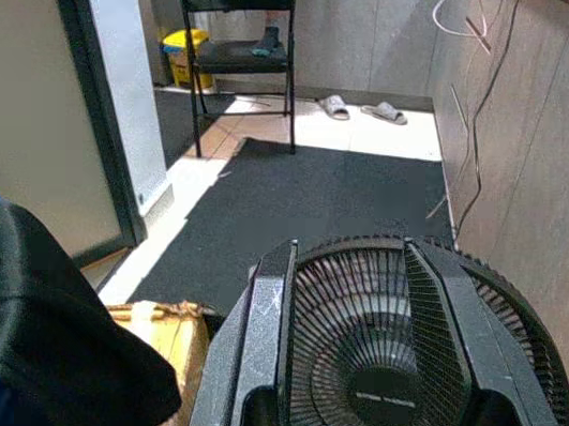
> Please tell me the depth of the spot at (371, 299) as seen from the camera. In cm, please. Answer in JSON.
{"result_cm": 42.4}
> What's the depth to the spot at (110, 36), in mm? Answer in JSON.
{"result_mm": 1027}
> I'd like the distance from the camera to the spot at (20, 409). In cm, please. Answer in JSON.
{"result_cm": 19.5}
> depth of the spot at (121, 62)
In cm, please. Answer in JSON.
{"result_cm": 107.7}
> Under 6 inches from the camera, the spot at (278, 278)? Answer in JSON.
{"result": true}
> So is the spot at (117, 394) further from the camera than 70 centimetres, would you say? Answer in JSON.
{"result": false}
